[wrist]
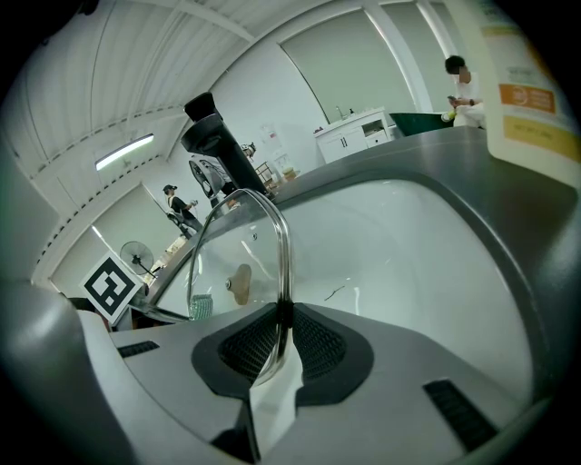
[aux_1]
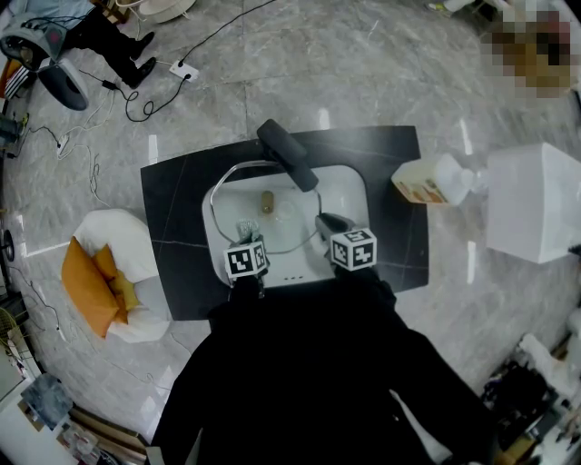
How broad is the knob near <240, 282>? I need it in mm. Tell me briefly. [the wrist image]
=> A grasp on the knob near <240, 282> requires a jaw opening of about 39 millimeters.
